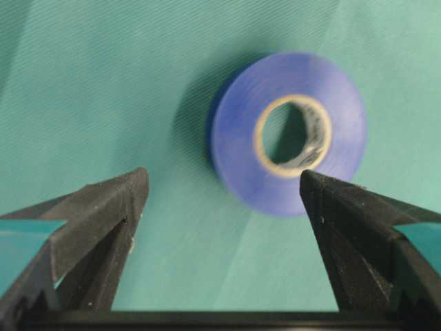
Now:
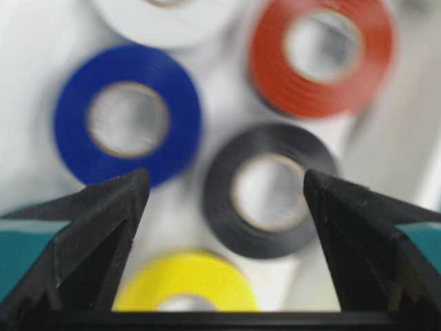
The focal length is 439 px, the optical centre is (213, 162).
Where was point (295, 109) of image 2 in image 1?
out of view
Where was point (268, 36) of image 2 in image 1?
out of view
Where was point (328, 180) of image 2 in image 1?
on the gripper
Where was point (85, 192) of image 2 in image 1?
on the gripper
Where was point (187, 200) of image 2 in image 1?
out of view
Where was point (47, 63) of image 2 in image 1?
out of view
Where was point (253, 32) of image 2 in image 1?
out of view
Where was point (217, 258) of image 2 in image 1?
out of view
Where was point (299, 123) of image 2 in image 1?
out of view
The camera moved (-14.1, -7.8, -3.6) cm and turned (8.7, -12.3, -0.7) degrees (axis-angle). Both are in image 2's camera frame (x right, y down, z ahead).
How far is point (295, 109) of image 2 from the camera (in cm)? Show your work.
Match in image 1: out of view, so can't triangulate
Estimated depth: about 21.4 cm
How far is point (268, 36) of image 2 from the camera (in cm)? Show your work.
Match in image 1: out of view, so can't triangulate
Estimated depth: about 21.2 cm
